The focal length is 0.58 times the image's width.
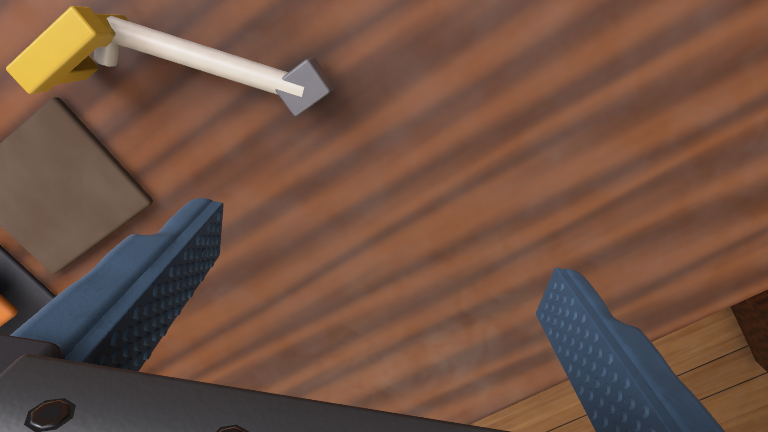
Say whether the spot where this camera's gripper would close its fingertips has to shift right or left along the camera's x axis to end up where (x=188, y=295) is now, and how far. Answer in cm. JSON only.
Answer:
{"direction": "left", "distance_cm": 5.6}

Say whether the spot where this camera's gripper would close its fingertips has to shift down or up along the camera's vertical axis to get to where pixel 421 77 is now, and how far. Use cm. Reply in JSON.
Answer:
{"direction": "up", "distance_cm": 11.3}

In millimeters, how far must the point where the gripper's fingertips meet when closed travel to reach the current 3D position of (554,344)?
59

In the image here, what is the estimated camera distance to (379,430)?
0.06 meters

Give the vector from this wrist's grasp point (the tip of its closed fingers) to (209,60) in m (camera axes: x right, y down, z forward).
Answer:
(-0.112, -0.114, 0.134)

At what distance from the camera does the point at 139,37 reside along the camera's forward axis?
28.2cm

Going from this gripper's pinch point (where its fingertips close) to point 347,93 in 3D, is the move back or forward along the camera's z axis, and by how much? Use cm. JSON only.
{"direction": "forward", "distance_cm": 17.4}

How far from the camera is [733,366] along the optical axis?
138.1 cm

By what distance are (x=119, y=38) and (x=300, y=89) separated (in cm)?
11.6

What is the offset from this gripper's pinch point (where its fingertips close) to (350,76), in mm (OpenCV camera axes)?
(-25, -114, 169)

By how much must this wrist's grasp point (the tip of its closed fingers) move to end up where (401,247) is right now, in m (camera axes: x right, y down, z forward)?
(0.013, 0.011, 0.220)

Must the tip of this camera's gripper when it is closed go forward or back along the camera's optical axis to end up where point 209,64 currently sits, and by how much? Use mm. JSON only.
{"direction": "forward", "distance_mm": 135}

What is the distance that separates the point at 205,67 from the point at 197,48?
0.040 feet

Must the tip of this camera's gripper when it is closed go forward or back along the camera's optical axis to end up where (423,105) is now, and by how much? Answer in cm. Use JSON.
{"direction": "forward", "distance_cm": 17.5}

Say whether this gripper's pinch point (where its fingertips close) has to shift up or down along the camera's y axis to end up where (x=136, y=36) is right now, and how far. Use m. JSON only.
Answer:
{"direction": "up", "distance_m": 0.127}

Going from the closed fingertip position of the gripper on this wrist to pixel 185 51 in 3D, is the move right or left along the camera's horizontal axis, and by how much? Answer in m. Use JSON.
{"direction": "left", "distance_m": 0.126}

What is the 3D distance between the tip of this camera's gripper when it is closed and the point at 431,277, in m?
0.24

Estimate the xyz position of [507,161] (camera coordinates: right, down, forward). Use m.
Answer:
(0.093, -0.041, 0.341)

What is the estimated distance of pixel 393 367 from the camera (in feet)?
1.38
